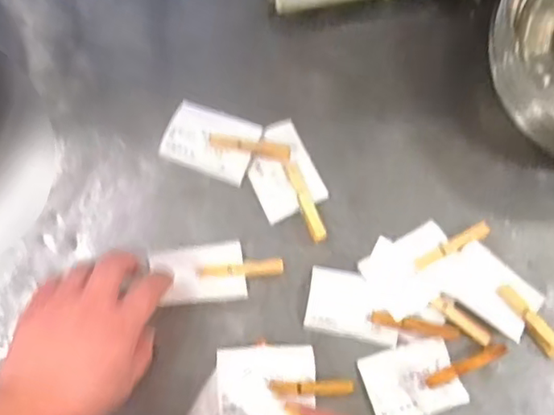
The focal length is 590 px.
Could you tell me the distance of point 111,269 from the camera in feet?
1.401

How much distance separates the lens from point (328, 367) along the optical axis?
48.9 cm

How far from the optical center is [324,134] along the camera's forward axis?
21.18 inches

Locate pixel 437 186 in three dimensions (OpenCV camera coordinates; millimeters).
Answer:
(142, -18, 534)

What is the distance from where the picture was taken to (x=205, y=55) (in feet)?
1.790

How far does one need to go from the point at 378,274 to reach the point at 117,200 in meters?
0.233

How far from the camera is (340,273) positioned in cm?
50.6

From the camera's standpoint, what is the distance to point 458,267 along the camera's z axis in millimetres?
508

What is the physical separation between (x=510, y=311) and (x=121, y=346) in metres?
0.316

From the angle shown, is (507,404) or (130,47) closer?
(507,404)

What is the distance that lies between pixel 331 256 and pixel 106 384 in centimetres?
21.4

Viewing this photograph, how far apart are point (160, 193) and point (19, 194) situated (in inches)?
4.72

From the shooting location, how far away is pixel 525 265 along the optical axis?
515 millimetres

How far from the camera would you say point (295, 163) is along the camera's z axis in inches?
20.45

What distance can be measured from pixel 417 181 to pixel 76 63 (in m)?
0.326

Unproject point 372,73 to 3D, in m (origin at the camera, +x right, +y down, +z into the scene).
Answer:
(0.087, -0.122, 0.547)

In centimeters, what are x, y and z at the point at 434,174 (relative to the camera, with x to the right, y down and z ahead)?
(14.0, -3.0, 53.7)

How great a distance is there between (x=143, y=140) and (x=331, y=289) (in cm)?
21.1

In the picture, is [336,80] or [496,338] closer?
[496,338]

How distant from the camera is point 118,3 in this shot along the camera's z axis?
55.2 cm

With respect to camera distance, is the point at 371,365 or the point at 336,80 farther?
the point at 336,80
